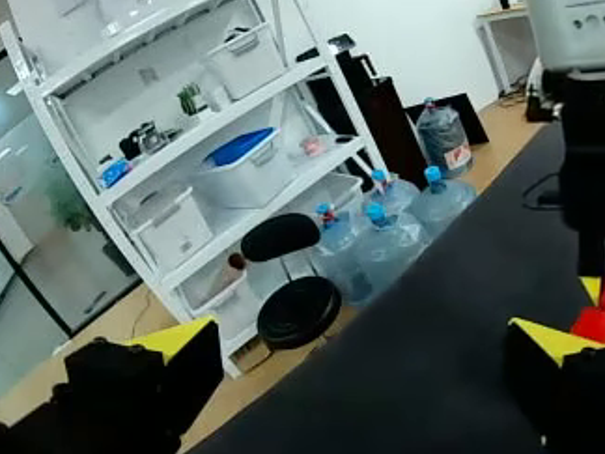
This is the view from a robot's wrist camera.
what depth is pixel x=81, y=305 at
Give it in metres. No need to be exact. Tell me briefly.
The distance from the camera to pixel x=81, y=305 is 3.03 metres.
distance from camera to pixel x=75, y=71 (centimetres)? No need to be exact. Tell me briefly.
The distance between the lens and pixel x=75, y=71 is 118 centimetres.
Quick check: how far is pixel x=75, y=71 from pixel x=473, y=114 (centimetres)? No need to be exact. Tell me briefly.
The straight-line distance between pixel x=75, y=71 and pixel x=473, y=114 is 209 centimetres.
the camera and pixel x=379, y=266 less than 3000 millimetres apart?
Yes
